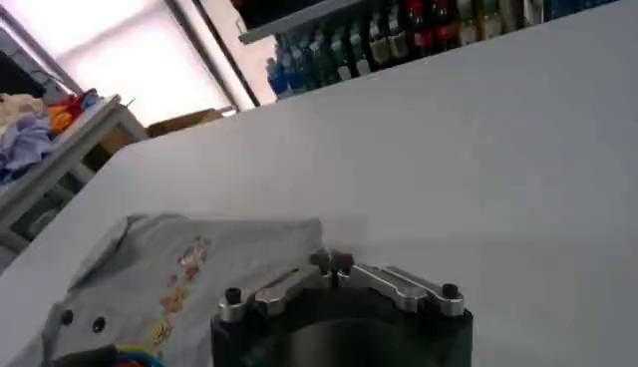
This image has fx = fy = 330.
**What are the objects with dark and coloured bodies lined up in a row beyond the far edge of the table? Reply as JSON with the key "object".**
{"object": "bottles"}

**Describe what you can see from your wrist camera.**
My gripper is over a white table, next to a grey piece of fabric with a colourful pattern and dark round spots. Behind the table is a row of bottles, and to the left there is a pile of colourful cloth on another surface. Bright light comes from the upper left.

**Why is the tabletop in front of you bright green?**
It isn't green; it's white.

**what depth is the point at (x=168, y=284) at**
That's 31.3 centimetres.

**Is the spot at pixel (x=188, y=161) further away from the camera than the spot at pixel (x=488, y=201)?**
Yep

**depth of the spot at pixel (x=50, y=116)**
Depth: 108.7 centimetres.

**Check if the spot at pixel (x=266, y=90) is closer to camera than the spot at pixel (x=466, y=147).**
Nope

